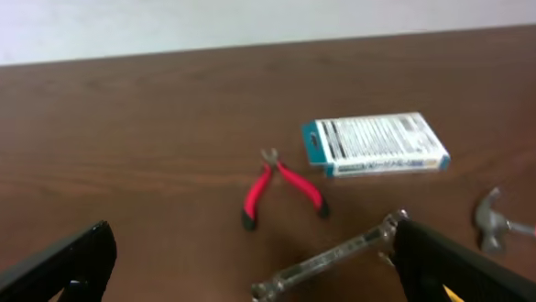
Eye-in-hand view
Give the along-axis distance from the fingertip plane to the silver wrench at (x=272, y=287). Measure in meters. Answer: 0.104 meters.
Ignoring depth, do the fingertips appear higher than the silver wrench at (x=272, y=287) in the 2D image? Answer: Yes.
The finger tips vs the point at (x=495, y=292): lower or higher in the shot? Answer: Higher.
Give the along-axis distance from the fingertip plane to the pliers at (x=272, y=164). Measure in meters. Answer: 0.235 meters.
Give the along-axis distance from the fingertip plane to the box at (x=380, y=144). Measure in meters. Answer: 0.226 meters.
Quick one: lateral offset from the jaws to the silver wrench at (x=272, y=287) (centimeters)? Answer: Right by 2.0 centimeters.
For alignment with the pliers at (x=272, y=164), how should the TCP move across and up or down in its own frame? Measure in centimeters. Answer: Right by 2.7 centimeters / down by 10.7 centimeters.
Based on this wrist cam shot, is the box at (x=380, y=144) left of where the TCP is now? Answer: No.
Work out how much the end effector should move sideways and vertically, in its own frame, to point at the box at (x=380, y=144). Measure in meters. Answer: Right by 0.146 meters / down by 0.075 meters.
